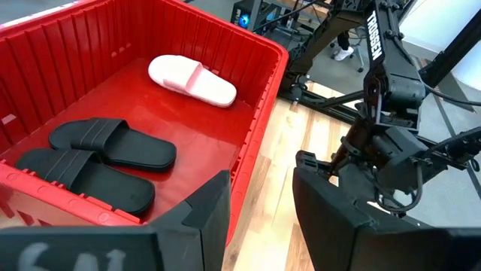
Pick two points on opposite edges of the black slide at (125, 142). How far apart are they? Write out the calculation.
True size ~ 23.9 cm
Edge pixels: (52, 132), (175, 150)
Size in the image = sqrt((175 - 52)**2 + (150 - 132)**2) = 124 px
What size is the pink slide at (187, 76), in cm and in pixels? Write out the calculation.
True size ~ 24.9 cm
Edge pixels: (150, 64), (236, 93)
Size in the image = sqrt((236 - 150)**2 + (93 - 64)**2) = 91 px
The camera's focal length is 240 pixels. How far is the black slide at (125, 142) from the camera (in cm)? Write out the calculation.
Distance from the camera = focal length * true size / size in the image = 240 * 23.9 / 124 = 46.3 cm
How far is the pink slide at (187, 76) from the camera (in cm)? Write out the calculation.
Distance from the camera = focal length * true size / size in the image = 240 * 24.9 / 91 = 65.7 cm
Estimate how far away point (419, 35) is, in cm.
426.6
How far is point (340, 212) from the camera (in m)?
0.066
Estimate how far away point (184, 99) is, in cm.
68.7
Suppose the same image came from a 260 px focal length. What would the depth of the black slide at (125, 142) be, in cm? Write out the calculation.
Distance from the camera = focal length * true size / size in the image = 260 * 23.9 / 124 = 50.1 cm
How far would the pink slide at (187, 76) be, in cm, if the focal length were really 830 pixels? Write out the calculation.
Distance from the camera = focal length * true size / size in the image = 830 * 24.9 / 91 = 227.1 cm
